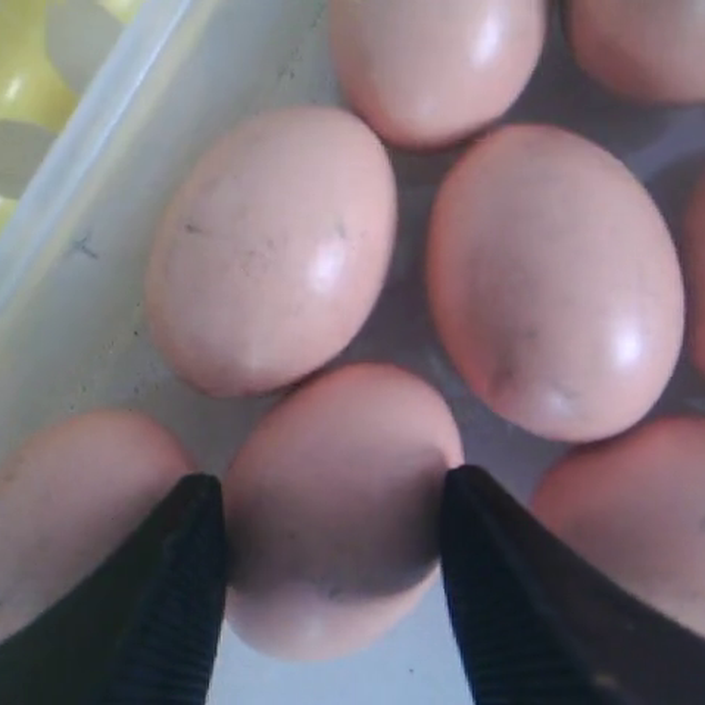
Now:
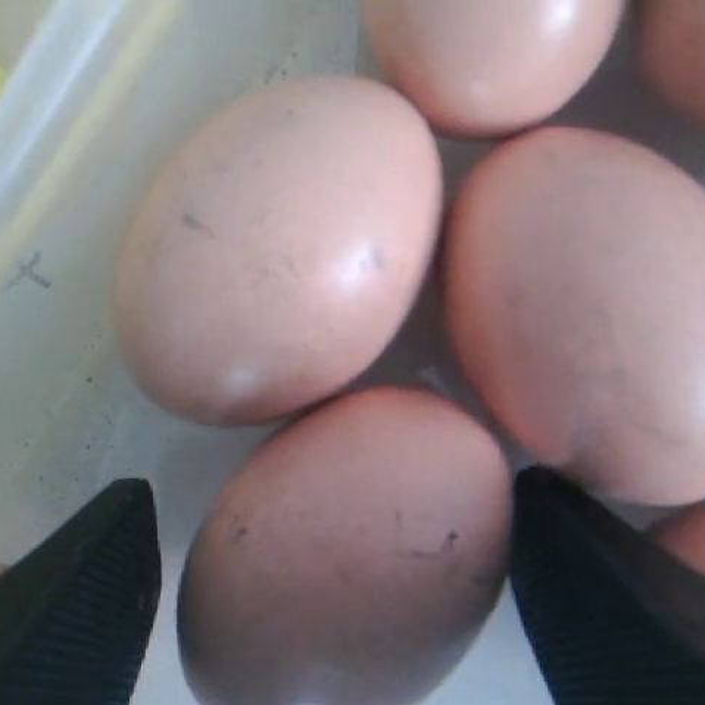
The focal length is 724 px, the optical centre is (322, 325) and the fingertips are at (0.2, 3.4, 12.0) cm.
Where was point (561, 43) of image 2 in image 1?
[491, 70]
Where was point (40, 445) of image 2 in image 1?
[96, 390]
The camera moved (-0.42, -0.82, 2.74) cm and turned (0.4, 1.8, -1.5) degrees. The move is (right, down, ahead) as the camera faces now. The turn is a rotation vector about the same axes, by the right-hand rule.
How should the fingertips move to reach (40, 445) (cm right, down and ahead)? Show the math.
Same point in image 1: (96, 390)
Lens distortion: small
Without the rotation = (96, 390) rotated by (-0.4, -1.8, 1.5) degrees = (69, 389)
Shift in y = 389 − 445 = -56 px
Pixels from centre = 389 − 325 = 64 px
Depth = (focal length × move down − pixels from centre × move ahead) / shift = (724 × (-0.82) − 64 × 2.74) / (-56) = (-593.68 − 175.36) / (-56) = -769.04 / (-56) = 13.7 cm
Right of the camera = (x − centre x) × depth / focal length = (40 − 322) × 13.7 / 724 = -5.3 cm
Down from the camera = (y − centre y) × depth / focal length = (445 − 325) × 13.7 / 724 = 2.3 cm
Offset = (right, down, depth) − fingertips = (-5.3, 2.3, 13.7) − (0.2, 3.4, 12.0) = (-5.5, -1.1, 1.7) cm
Would the fingertips close on that exact spot? no
